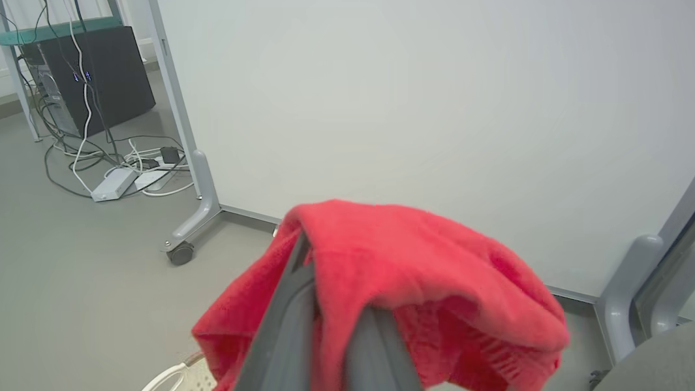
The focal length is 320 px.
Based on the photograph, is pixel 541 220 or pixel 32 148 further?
pixel 32 148

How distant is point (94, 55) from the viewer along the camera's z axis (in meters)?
1.461

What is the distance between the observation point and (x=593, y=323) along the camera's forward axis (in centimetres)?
66.4

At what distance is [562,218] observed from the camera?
571 millimetres

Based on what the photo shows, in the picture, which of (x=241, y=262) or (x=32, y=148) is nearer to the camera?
(x=241, y=262)

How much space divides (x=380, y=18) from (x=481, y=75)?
18.1cm

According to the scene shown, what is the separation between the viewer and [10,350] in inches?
23.29

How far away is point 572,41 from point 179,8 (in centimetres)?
69.2

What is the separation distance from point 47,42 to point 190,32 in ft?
3.537

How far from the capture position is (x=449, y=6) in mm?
473

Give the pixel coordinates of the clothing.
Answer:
(425, 270)

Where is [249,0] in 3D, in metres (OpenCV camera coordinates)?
(-0.177, -0.351, 0.574)

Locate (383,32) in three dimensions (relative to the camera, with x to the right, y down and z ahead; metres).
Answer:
(0.056, -0.261, 0.523)

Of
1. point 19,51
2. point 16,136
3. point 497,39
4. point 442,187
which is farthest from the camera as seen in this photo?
point 16,136

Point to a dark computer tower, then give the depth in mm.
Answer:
(93,73), 1482 mm

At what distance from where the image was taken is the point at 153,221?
96.6 centimetres

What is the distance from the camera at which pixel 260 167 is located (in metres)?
0.770

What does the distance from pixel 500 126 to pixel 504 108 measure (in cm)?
2.9

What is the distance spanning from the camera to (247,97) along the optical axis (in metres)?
0.683
